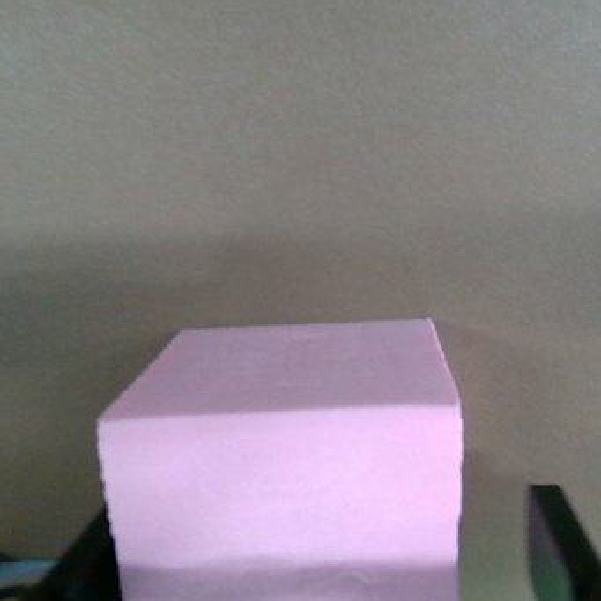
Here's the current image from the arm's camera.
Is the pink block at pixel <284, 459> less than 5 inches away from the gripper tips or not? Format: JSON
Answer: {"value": true}
